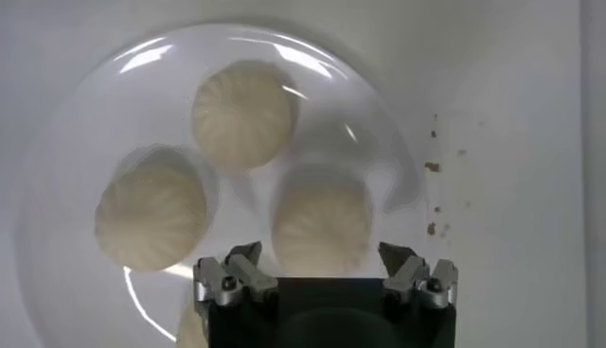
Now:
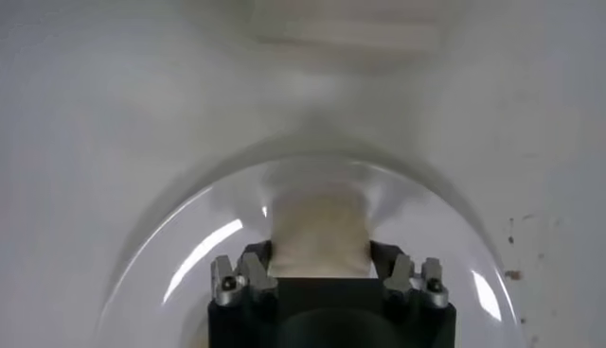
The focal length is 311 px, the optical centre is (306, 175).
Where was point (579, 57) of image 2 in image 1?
out of view
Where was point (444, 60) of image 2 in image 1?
out of view
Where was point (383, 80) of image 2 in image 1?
out of view
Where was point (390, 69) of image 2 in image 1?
out of view
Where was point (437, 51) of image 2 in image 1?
out of view
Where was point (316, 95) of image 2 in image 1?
out of view
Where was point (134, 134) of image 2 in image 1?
out of view
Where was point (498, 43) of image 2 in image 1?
out of view
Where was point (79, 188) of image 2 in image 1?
out of view
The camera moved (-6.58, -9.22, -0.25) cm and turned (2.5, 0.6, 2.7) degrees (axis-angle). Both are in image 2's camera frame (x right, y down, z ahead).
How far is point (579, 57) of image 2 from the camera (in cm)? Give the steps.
Same point in image 1: out of view, so can't triangulate
Estimated depth ≈ 29.7 cm
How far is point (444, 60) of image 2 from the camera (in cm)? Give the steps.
Same point in image 1: out of view, so can't triangulate
Estimated depth ≈ 28.4 cm
